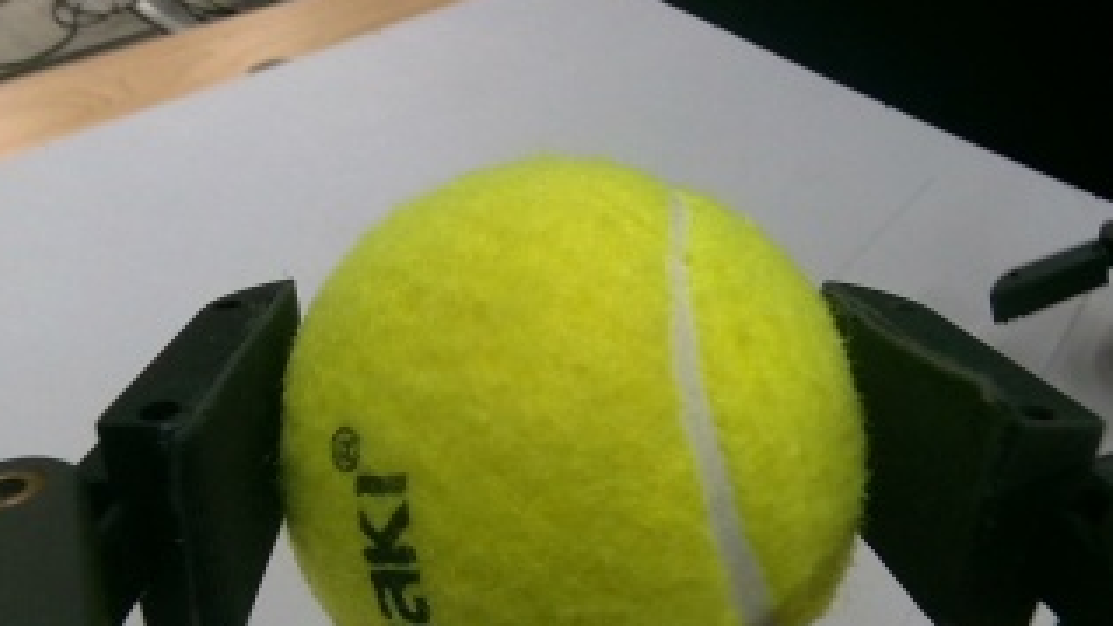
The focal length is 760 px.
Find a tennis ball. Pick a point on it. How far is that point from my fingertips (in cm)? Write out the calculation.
Where the fingertips would meet: at (541, 366), depth ≈ 10.8 cm
Tennis ball: at (572, 442), depth ≈ 6.0 cm
Forward = object depth - fingertip depth = 6.0 - 10.8 = -4.8 cm
Right of the fingertips ≈ 0.0 cm
Down from the fingertips ≈ 0.8 cm
Distance = √(forward² + right² + down²) = √((-4.8)² + 0.0² + 0.8²) = 4.9 cm
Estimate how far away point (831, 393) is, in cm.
7.0
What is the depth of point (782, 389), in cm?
6.4
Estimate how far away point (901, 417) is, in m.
0.087
